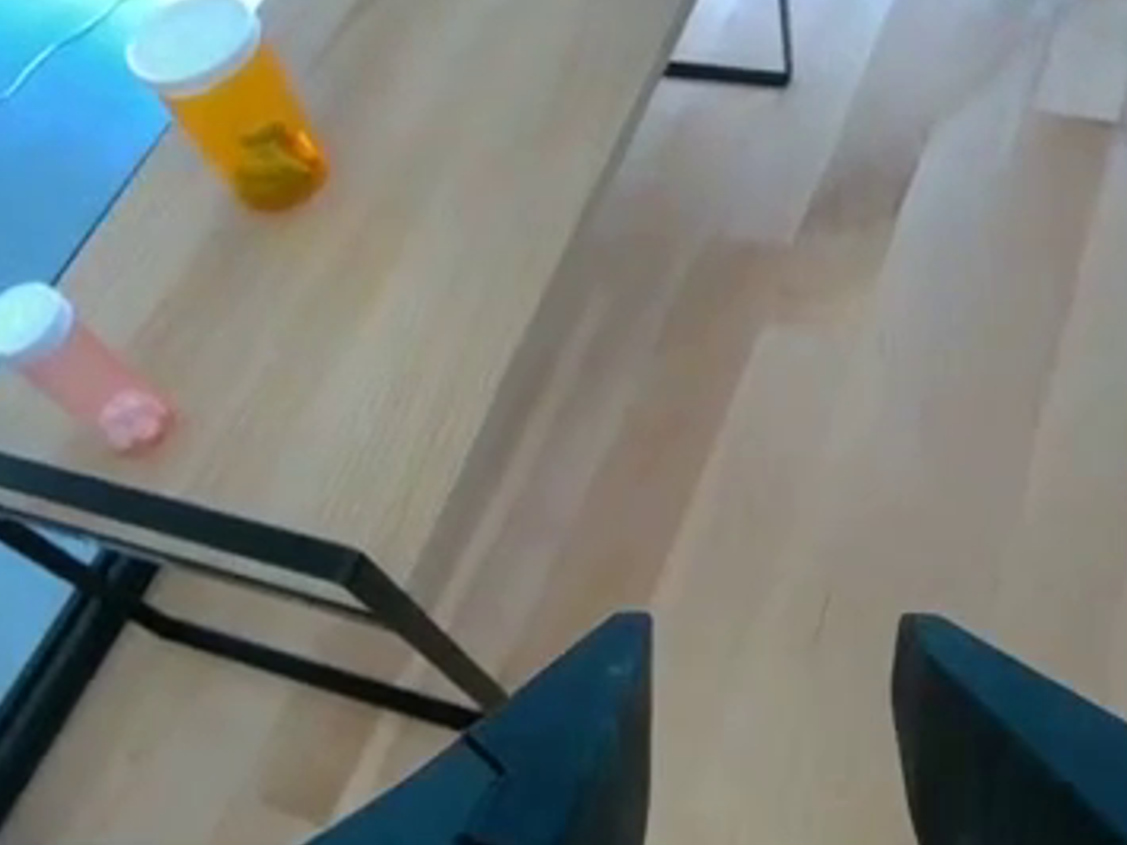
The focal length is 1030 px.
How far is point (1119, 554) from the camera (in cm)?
42.8
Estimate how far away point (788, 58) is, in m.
0.60
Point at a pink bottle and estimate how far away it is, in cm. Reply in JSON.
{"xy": [36, 341], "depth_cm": 30.0}
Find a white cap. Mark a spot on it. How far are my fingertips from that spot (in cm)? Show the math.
Where the fingertips would meet: at (770, 678), depth ≈ 11.0 cm
White cap: at (192, 49), depth ≈ 34.1 cm
Ahead = object depth - fingertip depth = 34.1 - 11.0 = 23.1 cm
Right of the fingertips ≈ -17.2 cm
Down from the fingertips ≈ -16.9 cm
Distance = √(ahead² + right² + down²) = √(23.1² + (-17.2)² + (-16.9)²) = 33.4 cm
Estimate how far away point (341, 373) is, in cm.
35.2
